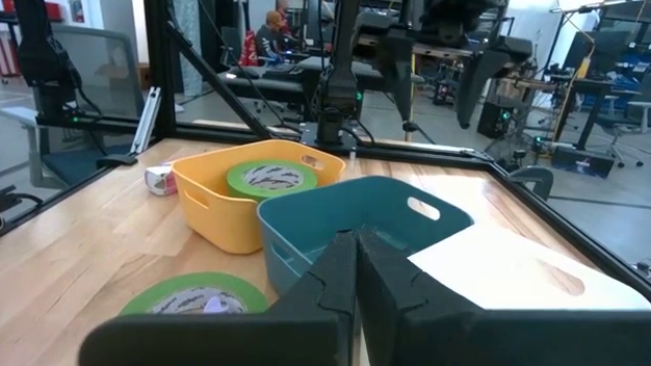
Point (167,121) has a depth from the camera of 72.5 cm.
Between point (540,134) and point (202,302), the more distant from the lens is point (540,134).
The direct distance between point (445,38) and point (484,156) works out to 52.9 cm.
